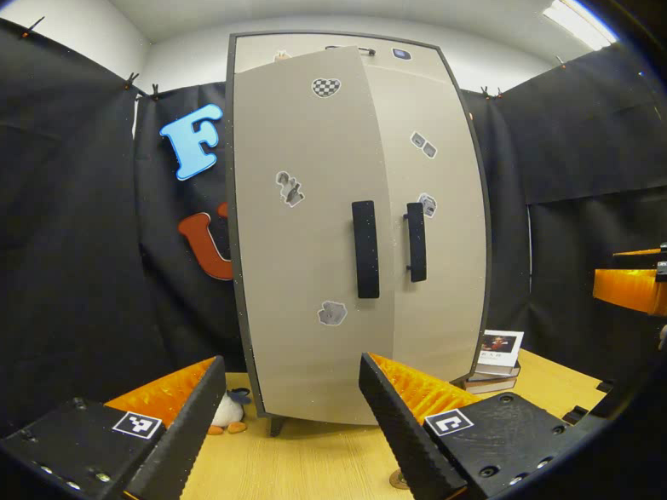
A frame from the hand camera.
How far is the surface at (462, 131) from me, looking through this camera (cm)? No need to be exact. Approximately 48 centimeters.
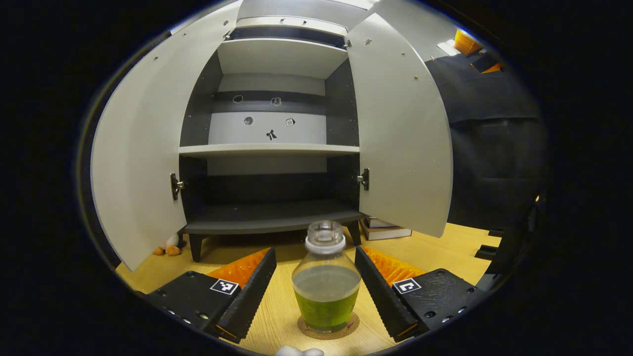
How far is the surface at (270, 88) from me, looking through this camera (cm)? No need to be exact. Approximately 55 centimeters.
